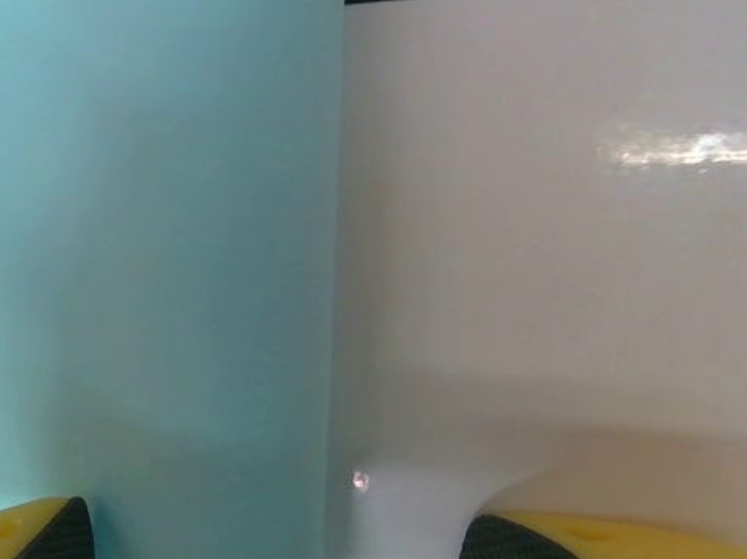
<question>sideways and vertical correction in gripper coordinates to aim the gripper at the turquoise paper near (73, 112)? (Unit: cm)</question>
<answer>2.7 centimeters to the left and 5.8 centimeters up.</answer>
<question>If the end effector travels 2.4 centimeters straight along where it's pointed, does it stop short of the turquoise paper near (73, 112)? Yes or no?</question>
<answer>No.</answer>
